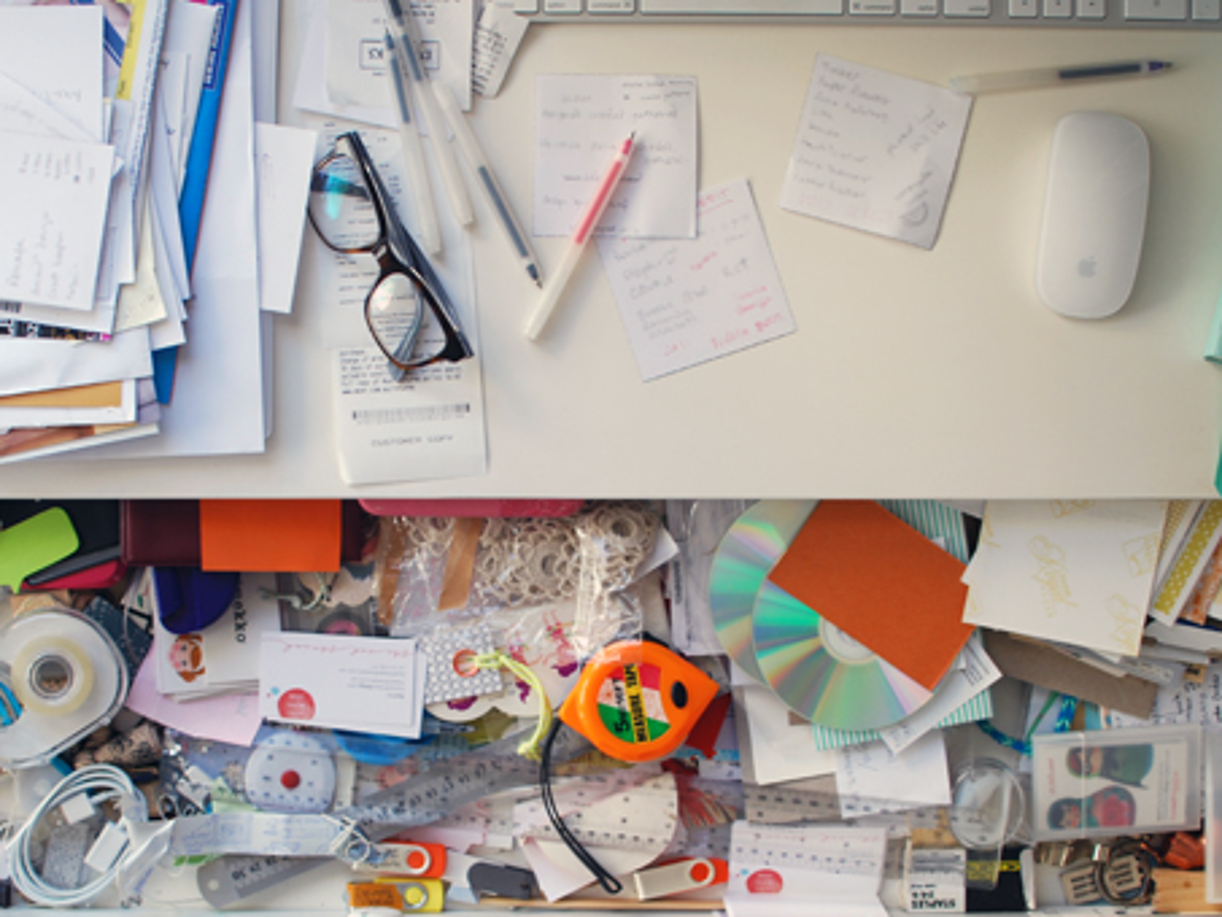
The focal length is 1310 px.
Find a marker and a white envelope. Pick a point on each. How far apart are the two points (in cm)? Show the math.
Marker: at (1056, 76), depth ≈ 69.0 cm
White envelope: at (28, 365), depth ≈ 68.2 cm
Difference across the image ≈ 56.0 cm
Depth difference = 69.0 - 68.2 = 0.8 cm
Distance = √(difference across the image² + depth difference²) = √(56.0² + 0.8²) = 56.0 cm
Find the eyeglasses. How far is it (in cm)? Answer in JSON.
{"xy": [400, 262], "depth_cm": 68.2}
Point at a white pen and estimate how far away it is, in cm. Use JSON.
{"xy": [414, 155], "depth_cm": 69.3}
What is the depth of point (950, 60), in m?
0.69
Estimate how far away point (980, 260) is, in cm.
69.8
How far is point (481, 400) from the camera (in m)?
0.70
